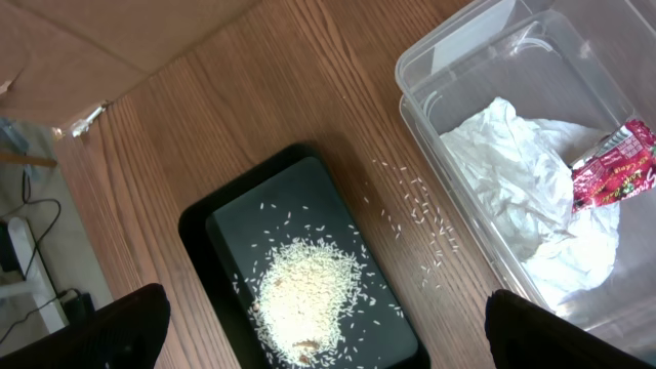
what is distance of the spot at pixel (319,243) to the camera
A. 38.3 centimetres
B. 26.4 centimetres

A

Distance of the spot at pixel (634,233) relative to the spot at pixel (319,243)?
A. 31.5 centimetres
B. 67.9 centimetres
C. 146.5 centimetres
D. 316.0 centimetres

A

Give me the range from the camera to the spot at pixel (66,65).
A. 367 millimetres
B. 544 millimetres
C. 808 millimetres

A

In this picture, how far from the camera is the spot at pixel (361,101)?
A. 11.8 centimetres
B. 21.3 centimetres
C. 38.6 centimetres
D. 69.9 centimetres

C

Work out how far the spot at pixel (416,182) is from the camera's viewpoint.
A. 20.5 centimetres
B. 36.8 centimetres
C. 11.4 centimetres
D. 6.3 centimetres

B

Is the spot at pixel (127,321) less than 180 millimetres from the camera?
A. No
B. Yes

B

